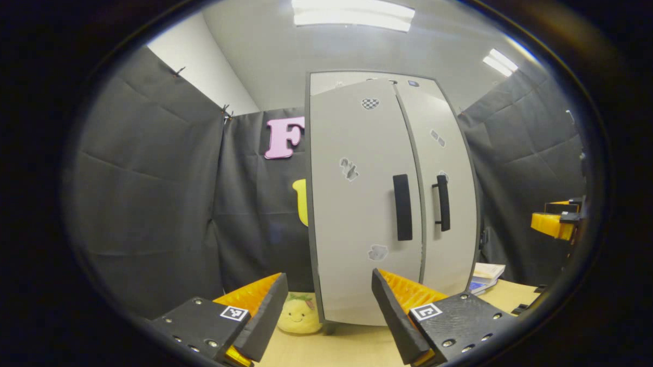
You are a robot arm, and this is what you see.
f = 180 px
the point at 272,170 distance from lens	110.0 cm
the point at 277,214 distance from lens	101.3 cm
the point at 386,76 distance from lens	52.6 cm
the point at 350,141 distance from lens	45.5 cm
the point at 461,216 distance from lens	38.6 cm
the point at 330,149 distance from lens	46.5 cm
